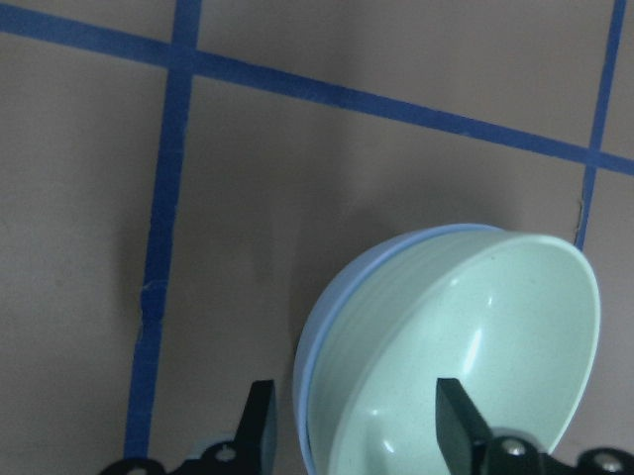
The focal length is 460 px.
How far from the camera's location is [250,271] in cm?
20.6

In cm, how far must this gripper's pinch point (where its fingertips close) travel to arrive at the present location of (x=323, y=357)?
1.9

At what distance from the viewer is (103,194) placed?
0.181 metres

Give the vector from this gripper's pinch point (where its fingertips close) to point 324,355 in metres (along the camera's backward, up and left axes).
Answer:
(-0.002, 0.016, 0.011)

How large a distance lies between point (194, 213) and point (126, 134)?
4.1 cm

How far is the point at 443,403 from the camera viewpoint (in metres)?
0.138

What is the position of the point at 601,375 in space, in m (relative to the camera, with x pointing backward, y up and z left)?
(-0.304, -0.091, -0.187)

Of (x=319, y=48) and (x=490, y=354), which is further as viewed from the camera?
(x=490, y=354)

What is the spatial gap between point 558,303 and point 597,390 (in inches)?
5.67

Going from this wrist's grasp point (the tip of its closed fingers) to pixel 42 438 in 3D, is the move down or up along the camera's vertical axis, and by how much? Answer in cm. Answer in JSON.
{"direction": "down", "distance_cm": 2.3}

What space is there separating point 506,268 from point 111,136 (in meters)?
0.177

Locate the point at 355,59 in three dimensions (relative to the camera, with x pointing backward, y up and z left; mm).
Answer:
(-211, 83, -16)

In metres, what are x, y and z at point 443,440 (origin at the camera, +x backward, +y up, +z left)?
(-0.111, -0.049, -0.030)

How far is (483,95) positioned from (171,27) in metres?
0.156

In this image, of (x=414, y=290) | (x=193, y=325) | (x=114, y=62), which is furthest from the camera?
(x=193, y=325)

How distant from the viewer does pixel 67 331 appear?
18.2 cm

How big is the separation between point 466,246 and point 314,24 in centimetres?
11.8

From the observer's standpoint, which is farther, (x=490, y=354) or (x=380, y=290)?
(x=490, y=354)

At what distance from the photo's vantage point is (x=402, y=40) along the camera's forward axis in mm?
219

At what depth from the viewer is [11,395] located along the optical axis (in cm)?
17.8

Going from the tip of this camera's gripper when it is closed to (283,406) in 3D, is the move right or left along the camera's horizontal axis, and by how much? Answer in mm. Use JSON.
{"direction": "left", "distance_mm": 30}

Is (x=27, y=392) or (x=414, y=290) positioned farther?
(x=27, y=392)

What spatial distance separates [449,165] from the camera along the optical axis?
237mm

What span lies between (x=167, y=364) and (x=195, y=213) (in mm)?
67

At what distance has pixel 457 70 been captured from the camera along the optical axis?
0.232 meters

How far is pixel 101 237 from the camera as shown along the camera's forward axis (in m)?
0.183

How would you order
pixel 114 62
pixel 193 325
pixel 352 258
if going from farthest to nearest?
pixel 352 258 > pixel 193 325 > pixel 114 62
